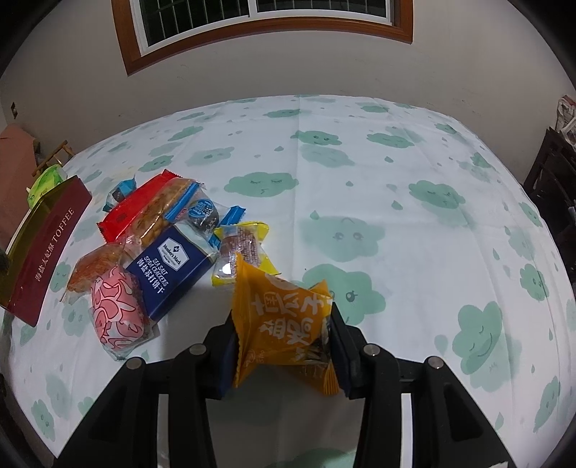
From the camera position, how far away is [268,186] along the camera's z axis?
0.21 m

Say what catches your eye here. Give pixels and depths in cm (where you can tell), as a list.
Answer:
- orange snack packet [284,328]: 9.7 cm
- yellow-edged packet [245,252]
- navy cracker pack [169,266]: 14.0 cm
- red packet [133,212]: 18.8 cm
- cloud-print tablecloth [396,202]: 18.2 cm
- pink patterned packet [115,319]: 9.6 cm

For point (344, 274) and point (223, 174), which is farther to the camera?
point (223, 174)

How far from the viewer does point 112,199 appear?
0.20 meters

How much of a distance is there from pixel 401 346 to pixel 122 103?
5.409 feet

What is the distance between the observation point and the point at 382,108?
34.8cm

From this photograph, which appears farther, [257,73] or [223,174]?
[257,73]

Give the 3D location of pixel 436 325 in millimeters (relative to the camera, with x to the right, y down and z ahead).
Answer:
(101, 51, 114)

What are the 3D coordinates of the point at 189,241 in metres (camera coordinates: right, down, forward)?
(-0.069, -0.005, 0.153)

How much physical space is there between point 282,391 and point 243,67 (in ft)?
3.98

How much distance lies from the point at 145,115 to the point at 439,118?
1449mm

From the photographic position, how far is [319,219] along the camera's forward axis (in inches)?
6.92

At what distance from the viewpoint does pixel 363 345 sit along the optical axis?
0.259ft

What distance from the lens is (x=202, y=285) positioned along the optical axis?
0.15 metres

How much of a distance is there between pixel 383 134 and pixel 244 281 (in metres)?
0.30

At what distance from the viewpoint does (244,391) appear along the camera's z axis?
104mm

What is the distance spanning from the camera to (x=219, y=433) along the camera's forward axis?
8.8 centimetres

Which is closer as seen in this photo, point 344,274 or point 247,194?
point 344,274
